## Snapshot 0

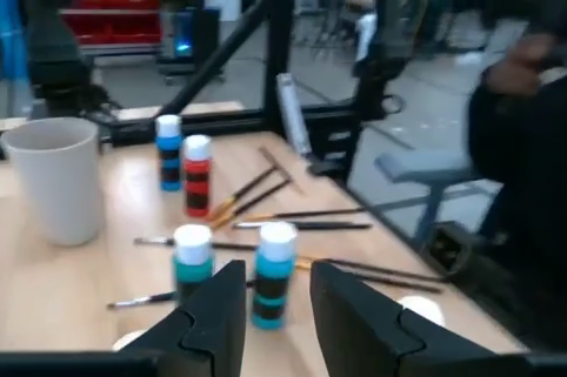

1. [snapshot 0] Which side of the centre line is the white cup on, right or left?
Left.
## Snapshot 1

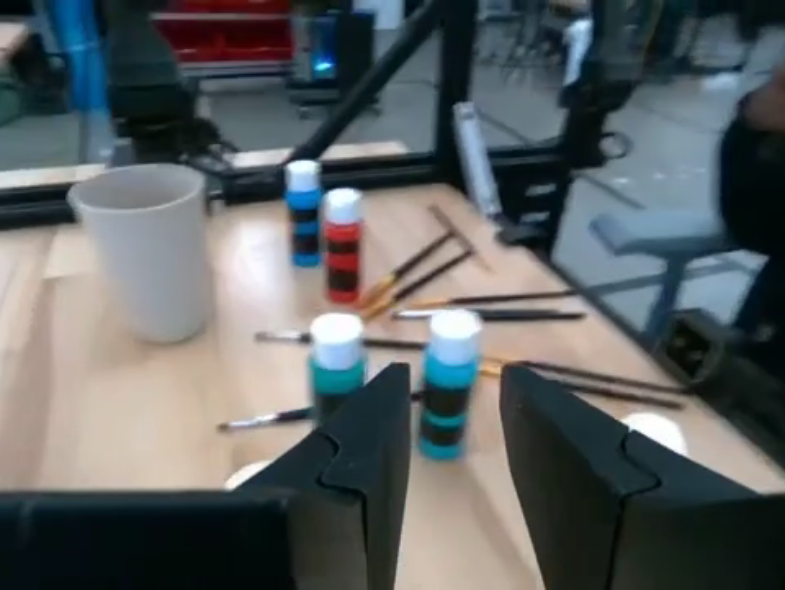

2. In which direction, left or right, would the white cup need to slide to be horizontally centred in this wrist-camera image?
Right.
